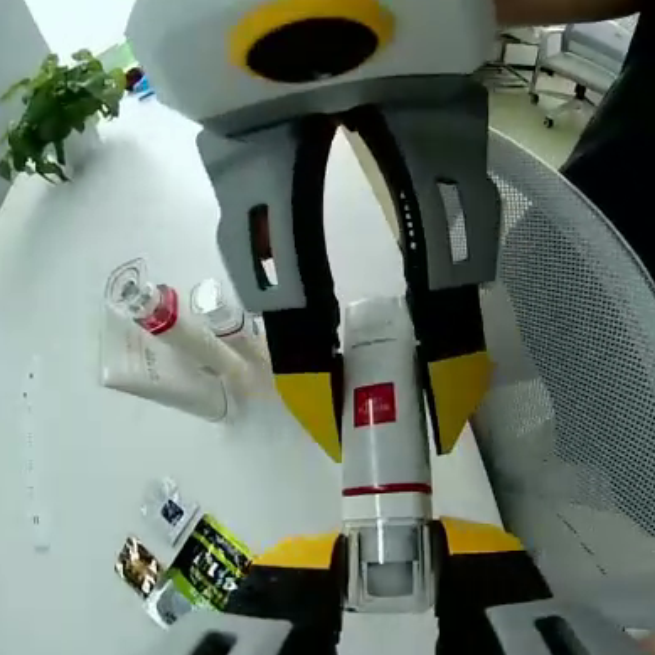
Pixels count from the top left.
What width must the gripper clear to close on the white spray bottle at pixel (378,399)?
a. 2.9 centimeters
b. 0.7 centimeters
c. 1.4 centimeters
a.
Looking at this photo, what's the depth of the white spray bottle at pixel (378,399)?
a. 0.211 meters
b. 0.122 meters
b.
